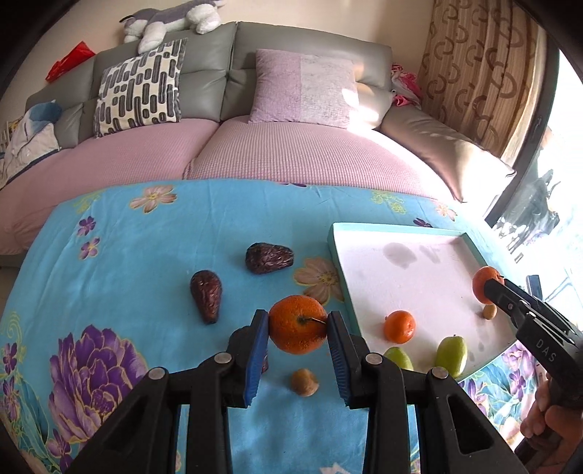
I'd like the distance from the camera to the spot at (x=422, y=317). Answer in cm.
24.2cm
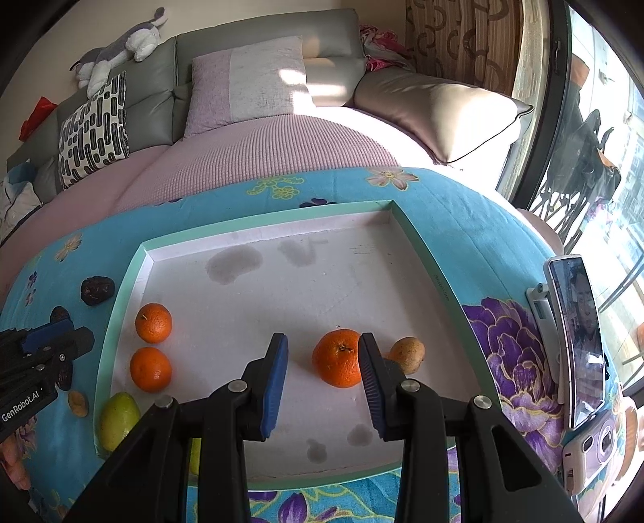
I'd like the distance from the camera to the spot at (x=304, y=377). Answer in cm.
16.5cm
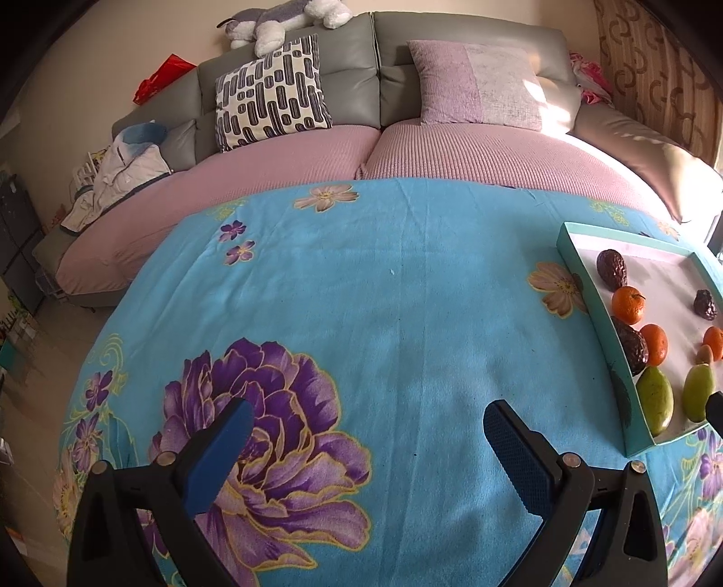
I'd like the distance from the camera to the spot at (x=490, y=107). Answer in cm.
51.9cm
